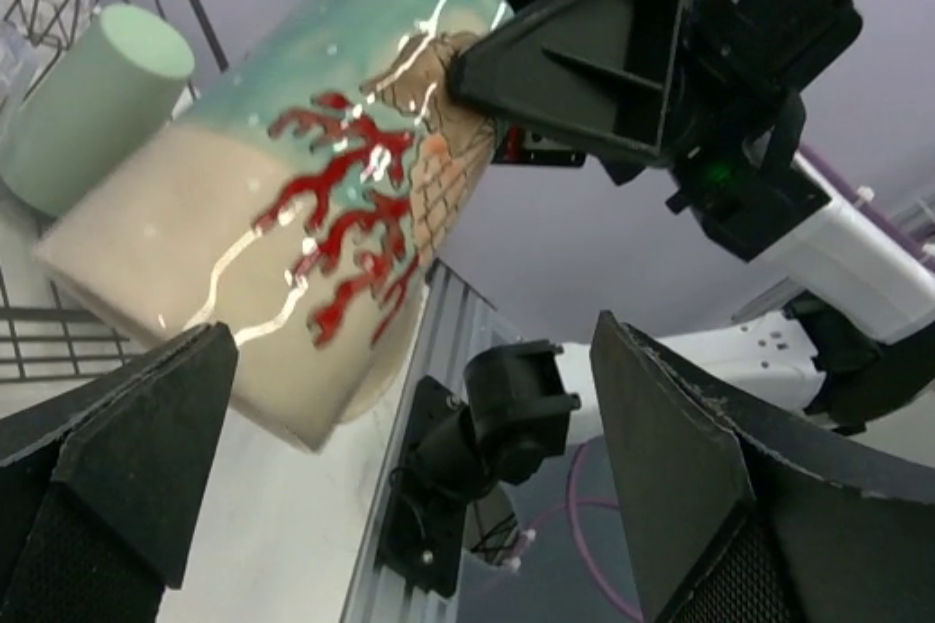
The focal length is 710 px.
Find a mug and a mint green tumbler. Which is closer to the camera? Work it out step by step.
Mug: pixel (285, 215), depth: about 17.2 cm
Mint green tumbler: pixel (114, 89), depth: about 40.7 cm
Comparison: 17.2 < 40.7
Closer: mug
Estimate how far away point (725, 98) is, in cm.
33.9
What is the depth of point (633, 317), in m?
0.845
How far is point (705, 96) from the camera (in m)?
0.339
